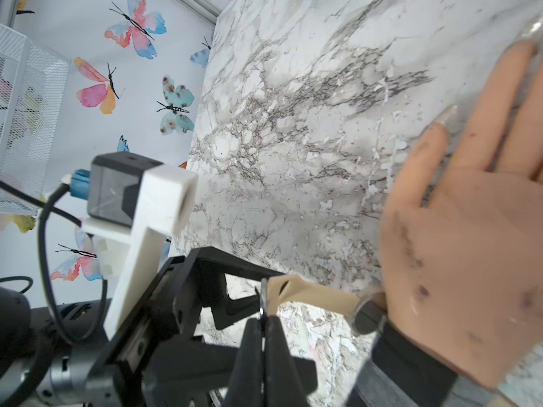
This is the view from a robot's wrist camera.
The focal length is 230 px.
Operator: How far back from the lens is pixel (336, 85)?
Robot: 25.5 cm
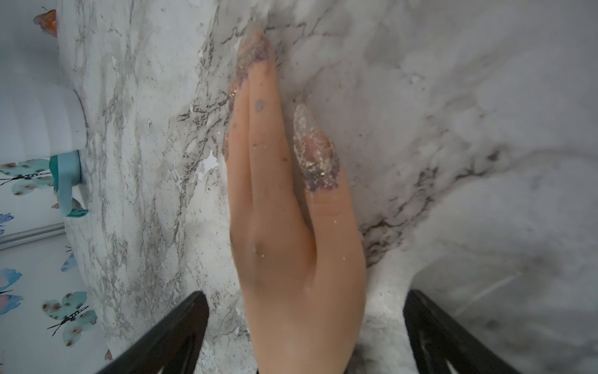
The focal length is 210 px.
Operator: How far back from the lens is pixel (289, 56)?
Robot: 11.0 cm
